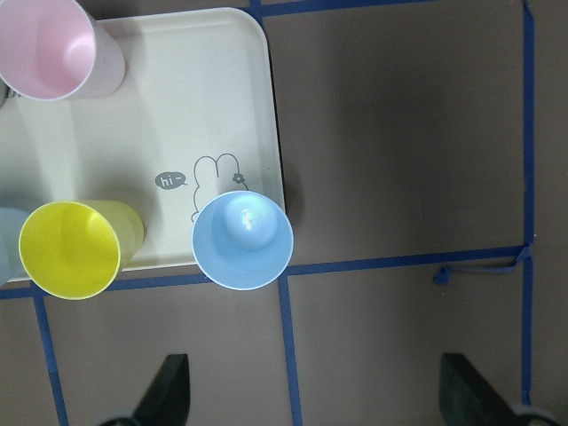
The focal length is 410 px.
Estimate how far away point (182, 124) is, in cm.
36.4
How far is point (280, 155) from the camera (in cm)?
37.1
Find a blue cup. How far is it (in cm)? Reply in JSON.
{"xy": [241, 240], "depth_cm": 37.0}
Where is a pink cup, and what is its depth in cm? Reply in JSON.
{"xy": [46, 46], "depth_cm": 31.6}
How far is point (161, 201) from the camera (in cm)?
37.5
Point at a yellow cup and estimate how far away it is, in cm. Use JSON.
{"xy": [69, 249], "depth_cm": 34.8}
